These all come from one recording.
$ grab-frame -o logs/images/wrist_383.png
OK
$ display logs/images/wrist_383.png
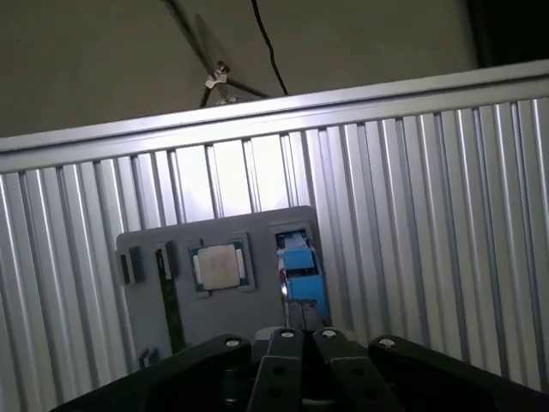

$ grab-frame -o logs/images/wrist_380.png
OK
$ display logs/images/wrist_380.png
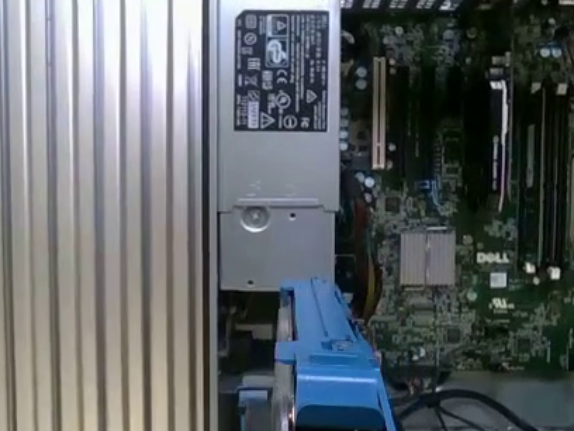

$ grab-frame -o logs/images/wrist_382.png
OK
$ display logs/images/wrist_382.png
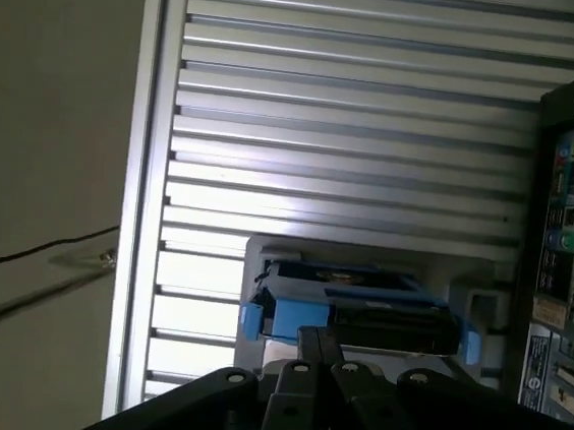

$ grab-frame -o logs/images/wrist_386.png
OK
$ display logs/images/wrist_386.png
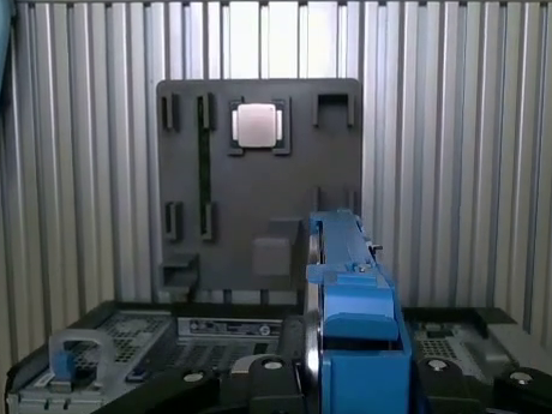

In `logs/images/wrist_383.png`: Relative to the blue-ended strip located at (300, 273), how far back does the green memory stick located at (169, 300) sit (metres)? 0.128 meters
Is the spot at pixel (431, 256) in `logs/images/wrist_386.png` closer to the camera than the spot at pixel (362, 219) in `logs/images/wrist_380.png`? no
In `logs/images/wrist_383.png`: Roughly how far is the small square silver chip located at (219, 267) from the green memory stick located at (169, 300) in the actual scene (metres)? 0.060 meters
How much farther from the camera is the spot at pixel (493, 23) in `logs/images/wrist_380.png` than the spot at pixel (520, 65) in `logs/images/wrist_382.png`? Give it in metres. 0.061 meters
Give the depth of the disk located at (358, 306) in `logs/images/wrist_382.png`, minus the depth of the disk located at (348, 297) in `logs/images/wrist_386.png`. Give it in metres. 0.082 meters
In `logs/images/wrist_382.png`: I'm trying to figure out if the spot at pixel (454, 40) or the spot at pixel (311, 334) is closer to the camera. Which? the spot at pixel (311, 334)
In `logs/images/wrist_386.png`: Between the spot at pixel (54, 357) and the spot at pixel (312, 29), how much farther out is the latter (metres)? 0.106 meters
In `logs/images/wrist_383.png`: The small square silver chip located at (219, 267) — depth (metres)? 0.333 meters
